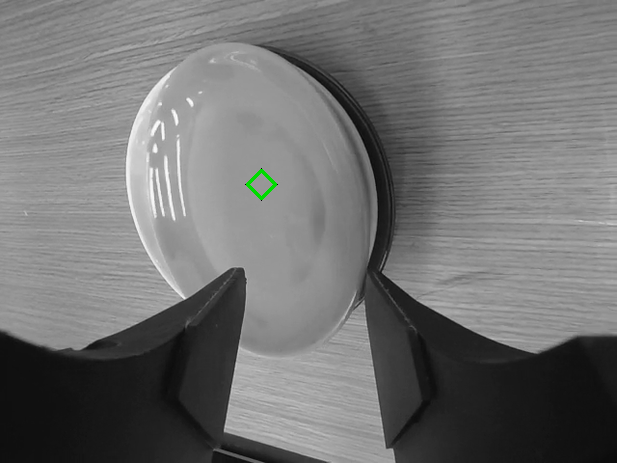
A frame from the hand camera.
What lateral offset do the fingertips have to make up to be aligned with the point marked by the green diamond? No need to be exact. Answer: Left by 2 cm
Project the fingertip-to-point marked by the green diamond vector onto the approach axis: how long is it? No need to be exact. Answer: 5 cm
